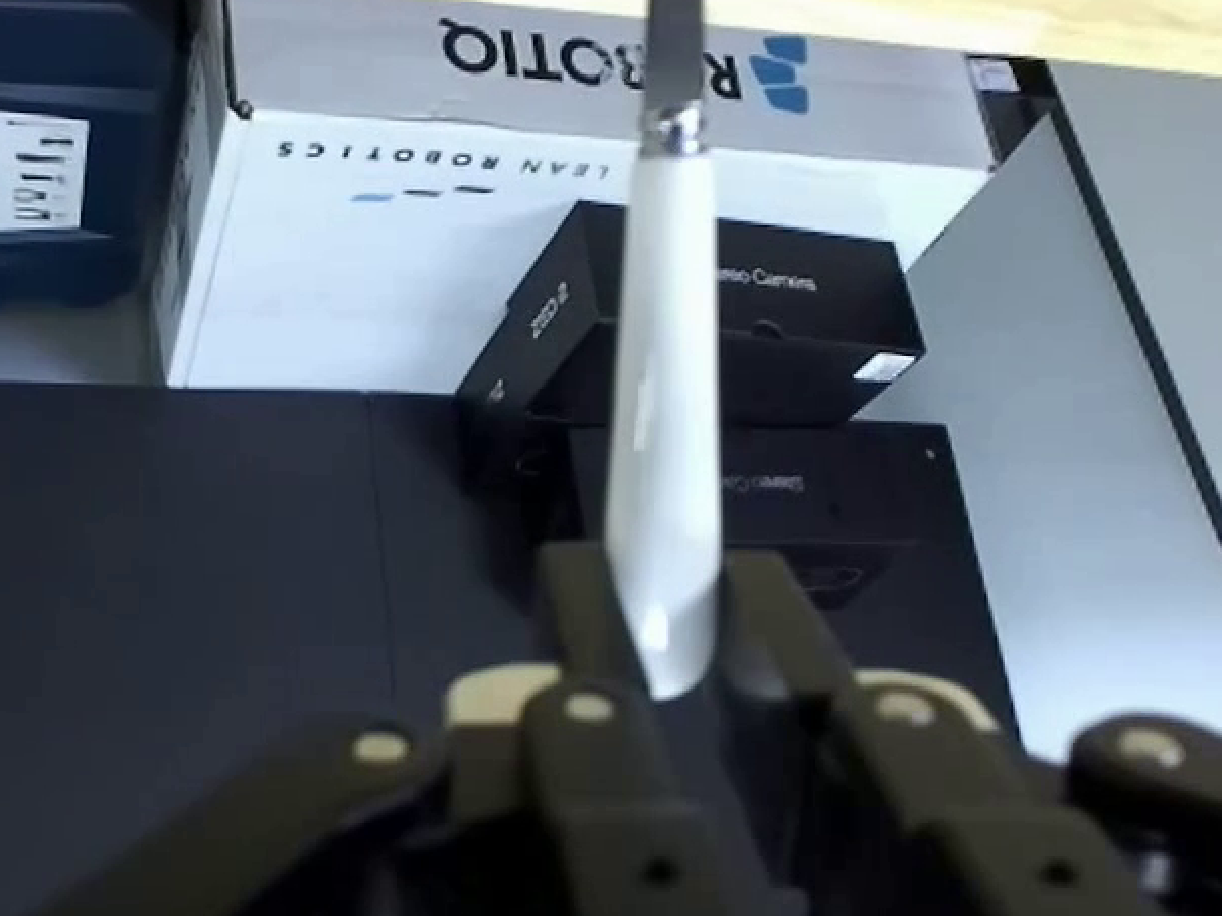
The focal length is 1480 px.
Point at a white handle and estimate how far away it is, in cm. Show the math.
Position in the image: (661, 526)
Opposite edges: (662, 156), (662, 697)
Span in the image = 697 - 156 = 541 px
True span ≈ 5.9 cm
Depth = focal length · true span / span in the image = 1480 · 5.9 / 541 = 16.1 cm
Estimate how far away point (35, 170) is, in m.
0.82
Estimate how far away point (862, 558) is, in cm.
87.1
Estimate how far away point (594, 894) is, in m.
0.10
